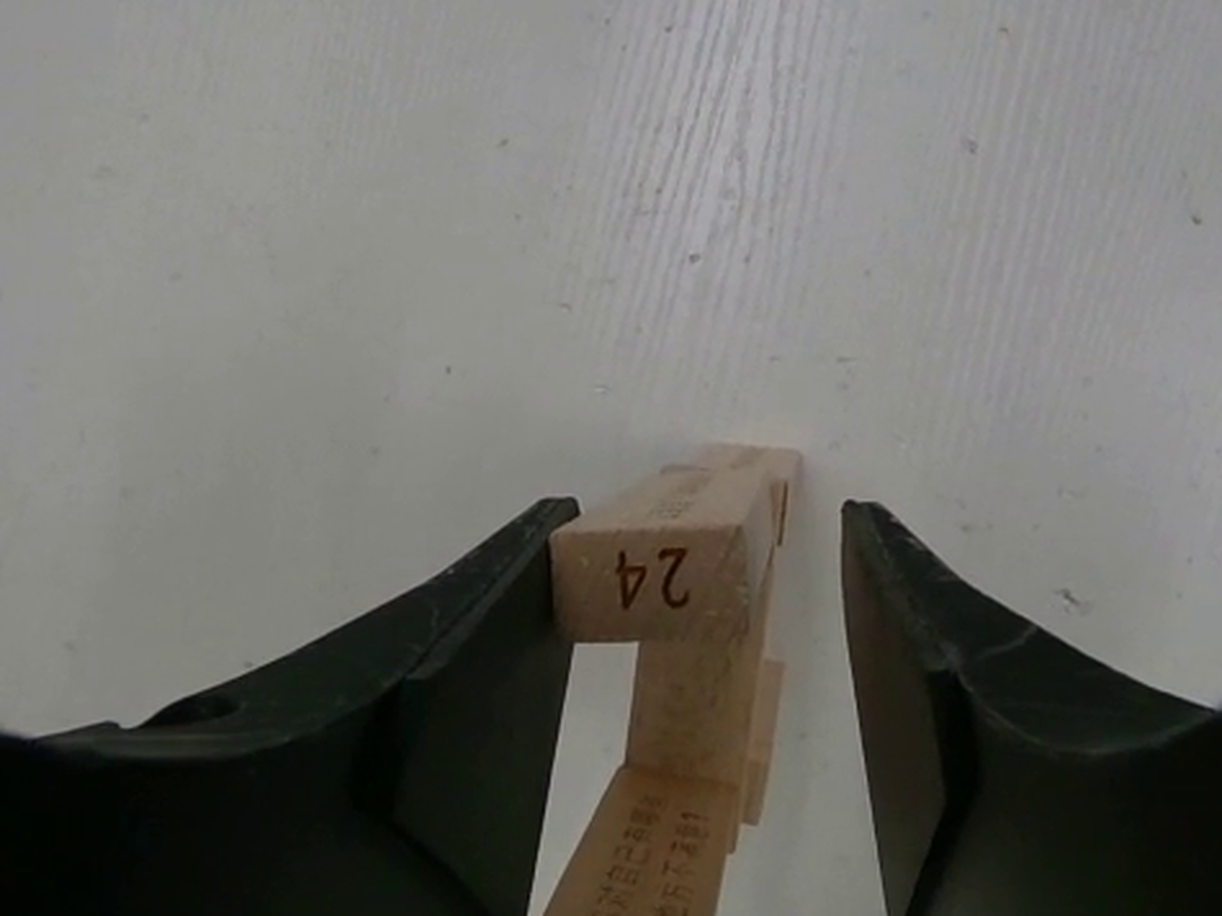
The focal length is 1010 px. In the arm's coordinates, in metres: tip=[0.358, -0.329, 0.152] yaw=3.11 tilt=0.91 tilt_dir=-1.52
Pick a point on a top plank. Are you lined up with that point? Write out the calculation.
Top plank: at (659, 580)
Where the gripper would land if it went straight down: (703, 522)
Gap right in the picture ≈ -0.001 m
Gap up in the picture ≈ -0.004 m
Picture right, in the arm's axes = (cos(yaw), sin(yaw)) = (cos(3.11), sin(3.11)) = (-1.000, 0.032)
Picture up, in the arm's axes = (-sin(yaw), cos(yaw)) = (-0.032, -1.000)
Move = gap right × picture right + gap up × picture up = -0.001 × (-1.000, 0.032) + (-0.004) × (-0.032, -1.000) = (0.001, 0.004) m
Goal = tip + move = (0.358, -0.329) + (0.001, 0.004) = (0.359, -0.325) m
Length of the move = √(0.001² + 0.004²) = 0.004 m
Lined up (within 0.02 m)? 0.004 < 0.02, so yes
